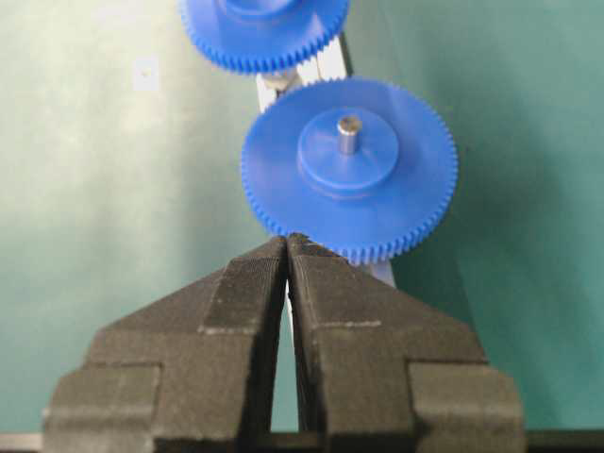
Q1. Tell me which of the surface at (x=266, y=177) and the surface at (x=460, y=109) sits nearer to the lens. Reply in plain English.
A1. the surface at (x=266, y=177)

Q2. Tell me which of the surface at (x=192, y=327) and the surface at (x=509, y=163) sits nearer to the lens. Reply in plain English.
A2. the surface at (x=192, y=327)

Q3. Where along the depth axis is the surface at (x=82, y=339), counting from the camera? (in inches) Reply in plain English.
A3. Around 13.6 inches.

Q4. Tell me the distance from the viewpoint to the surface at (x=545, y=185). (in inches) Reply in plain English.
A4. 15.1 inches.

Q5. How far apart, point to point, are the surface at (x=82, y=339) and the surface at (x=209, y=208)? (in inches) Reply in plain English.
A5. Close to 4.2 inches.

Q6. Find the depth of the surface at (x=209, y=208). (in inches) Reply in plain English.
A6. Maybe 15.1 inches.

